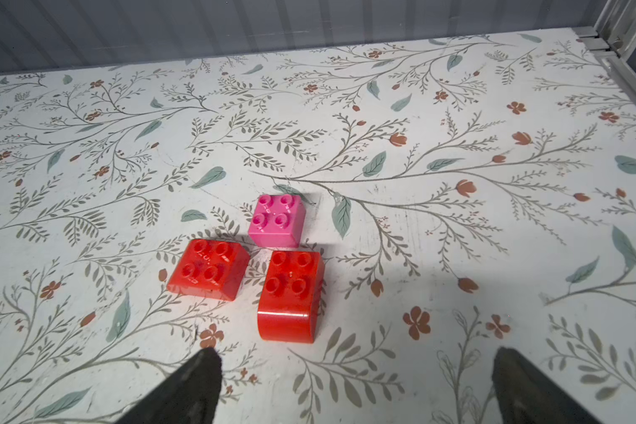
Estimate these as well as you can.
Prompt: Does a 6.8 centimeters opening suffice to grasp the red lego brick @ (209, 273) across its width? Yes or no?
Response: Yes

Prompt: Depth of the red lego brick @ (209, 273) from the viewer?
Response: 18.1 centimeters

